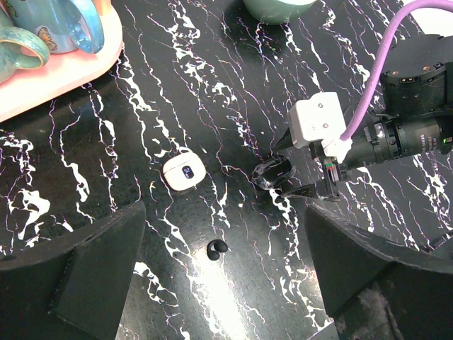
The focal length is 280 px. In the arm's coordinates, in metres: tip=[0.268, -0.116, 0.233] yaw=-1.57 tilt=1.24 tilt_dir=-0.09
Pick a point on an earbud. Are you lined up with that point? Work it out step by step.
Earbud: pixel (221, 247)
Going straight down, the gripper lands at: (178, 248)
Error right in the picture ~ 0.054 m
Error up in the picture ~ 0.002 m
Picture right, in the arm's axes = (cos(yaw), sin(yaw)) = (cos(-1.57), sin(-1.57)) = (0.001, -1.000)
Picture up, in the arm's axes = (-sin(yaw), cos(yaw)) = (1.000, 0.001)
Move = error right * picture right + error up * picture up = 0.054 * (0.001, -1.000) + 0.002 * (1.000, 0.001) = (0.002, -0.054) m
Goal = tip + move = (0.268, -0.116) + (0.002, -0.054) = (0.270, -0.170) m
Length of the move = sqrt(0.002**2 + (-0.054)**2) = 0.054 m
Lined up (within 0.02 m)? 0.054 >= 0.02, so no
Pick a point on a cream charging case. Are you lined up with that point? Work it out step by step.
Cream charging case: pixel (185, 171)
Going straight down, the gripper lands at: (178, 248)
Error right in the picture ~ -0.001 m
Error up in the picture ~ 0.094 m
Picture right, in the arm's axes = (cos(yaw), sin(yaw)) = (cos(-1.57), sin(-1.57)) = (0.001, -1.000)
Picture up, in the arm's axes = (-sin(yaw), cos(yaw)) = (1.000, 0.001)
Move = error right * picture right + error up * picture up = -0.001 * (0.001, -1.000) + 0.094 * (1.000, 0.001) = (0.094, 0.001) m
Goal = tip + move = (0.268, -0.116) + (0.094, 0.001) = (0.362, -0.115) m
Length of the move = sqrt(0.094**2 + 0.001**2) = 0.094 m
Lined up (within 0.02 m)? 0.094 >= 0.02, so no
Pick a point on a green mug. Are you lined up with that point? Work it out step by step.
Green mug: pixel (15, 38)
Going straight down, the gripper lands at: (178, 248)
Error right in the picture ~ -0.190 m
Error up in the picture ~ 0.188 m
Picture right, in the arm's axes = (cos(yaw), sin(yaw)) = (cos(-1.57), sin(-1.57)) = (0.001, -1.000)
Picture up, in the arm's axes = (-sin(yaw), cos(yaw)) = (1.000, 0.001)
Move = error right * picture right + error up * picture up = -0.190 * (0.001, -1.000) + 0.188 * (1.000, 0.001) = (0.188, 0.190) m
Goal = tip + move = (0.268, -0.116) + (0.188, 0.190) = (0.456, 0.074) m
Length of the move = sqrt(0.188**2 + 0.190**2) = 0.267 m
Lined up (within 0.02 m)? 0.267 >= 0.02, so no
